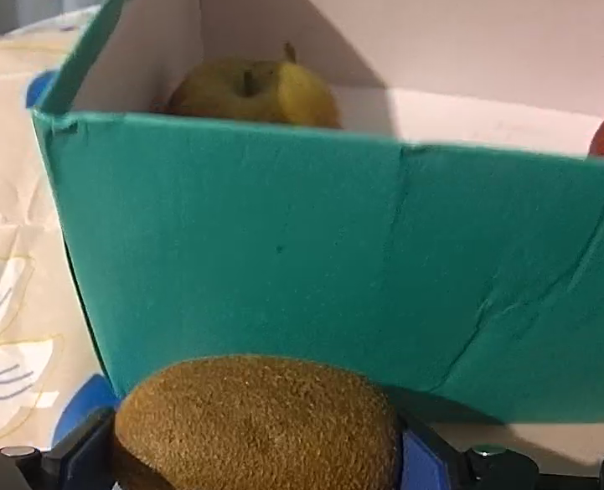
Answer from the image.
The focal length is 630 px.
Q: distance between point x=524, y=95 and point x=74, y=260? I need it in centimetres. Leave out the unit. 27.3
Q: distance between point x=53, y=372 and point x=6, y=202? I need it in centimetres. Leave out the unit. 9.8
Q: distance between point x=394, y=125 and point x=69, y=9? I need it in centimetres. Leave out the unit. 26.5
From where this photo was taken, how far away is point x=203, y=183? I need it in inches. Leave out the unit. 5.0
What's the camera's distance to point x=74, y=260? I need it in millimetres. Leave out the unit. 148
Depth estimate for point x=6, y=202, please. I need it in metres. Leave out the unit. 0.256
